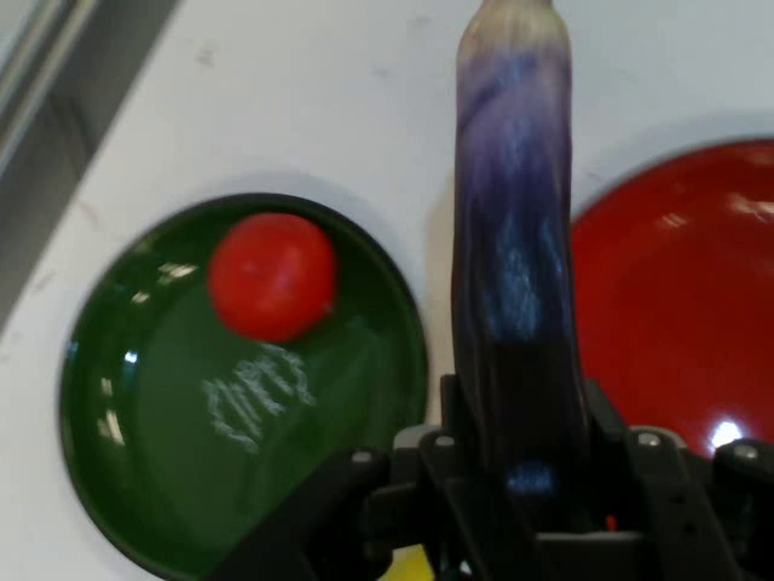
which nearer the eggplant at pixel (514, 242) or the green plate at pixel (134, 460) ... The eggplant
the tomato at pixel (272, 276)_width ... 2.7 inches
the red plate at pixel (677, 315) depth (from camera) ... 15.3 inches
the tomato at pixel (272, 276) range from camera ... 15.2 inches
